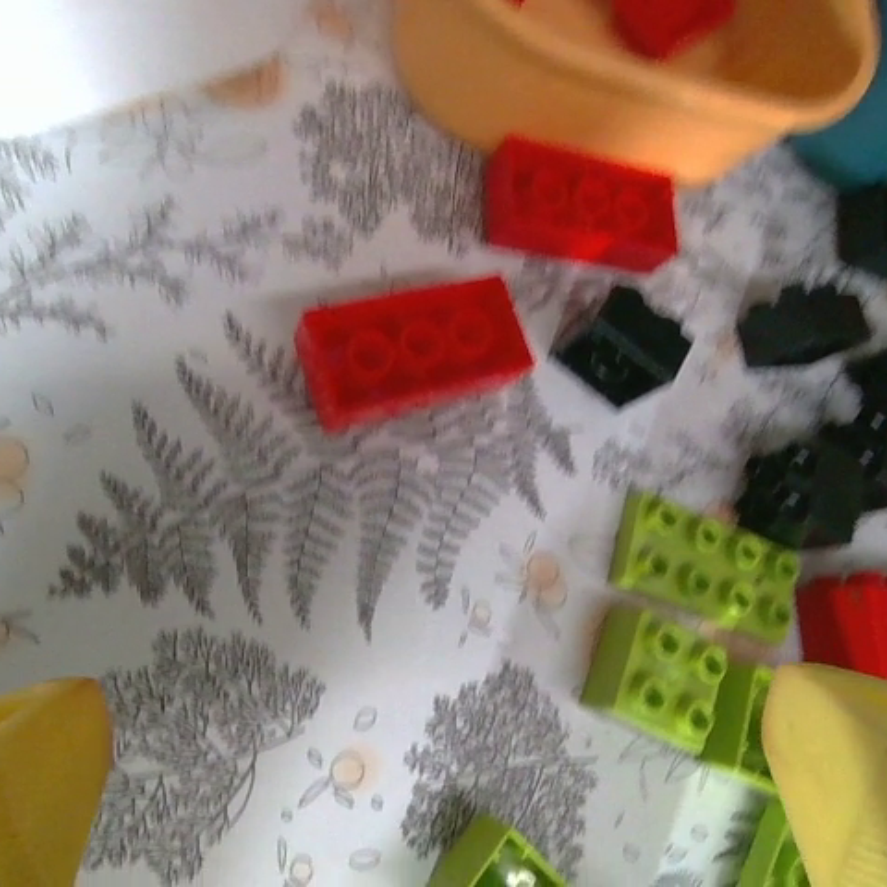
Q1. With x increasing rightward, is the step dx from the image centre to the lime brick at 734,749 positive?
A1. yes

Q2. If the leaf-printed table cover at 85,479 must end up exactly halfway across the photo, which way does it travel, right or left?
A2. right

Q3. If the leaf-printed table cover at 85,479 were slid sideways to the farther side edge of the photo, which edge would it reach, right or left?
A3. right

Q4. With image rows numbered from the top starting at zero, is the row number of the lime brick at 734,749 smaller than that of the lime-green brick at 701,564?
A4. no

Q5. If this photo were flipped top-to-bottom, on which side would the lime brick at 734,749 appear, right or left?
A5. right

